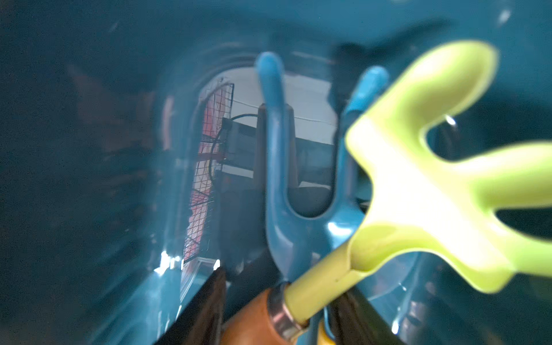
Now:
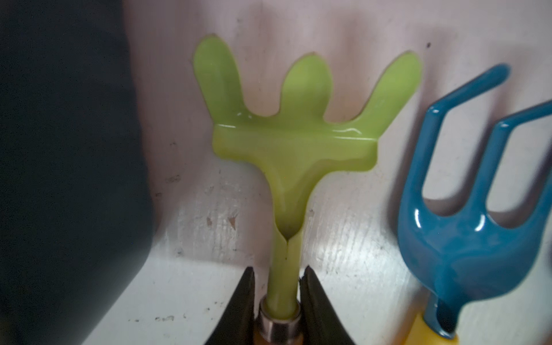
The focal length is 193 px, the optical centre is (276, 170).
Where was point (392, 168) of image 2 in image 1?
out of view
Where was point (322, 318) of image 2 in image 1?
on the gripper
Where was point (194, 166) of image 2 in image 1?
out of view
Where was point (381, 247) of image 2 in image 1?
out of view
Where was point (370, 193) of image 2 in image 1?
out of view
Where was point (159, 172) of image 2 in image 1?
out of view
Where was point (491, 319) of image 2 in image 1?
out of view
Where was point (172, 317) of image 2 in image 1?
out of view
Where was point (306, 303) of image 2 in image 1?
on the gripper
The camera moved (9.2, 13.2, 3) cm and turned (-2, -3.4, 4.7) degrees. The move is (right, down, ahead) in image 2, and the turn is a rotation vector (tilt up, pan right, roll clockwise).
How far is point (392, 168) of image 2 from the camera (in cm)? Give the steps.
Match in image 1: out of view, so can't triangulate
Depth ≈ 9.1 cm
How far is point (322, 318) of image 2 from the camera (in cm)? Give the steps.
Match in image 1: it moves with the camera, so can't triangulate
Depth ≈ 6.4 cm
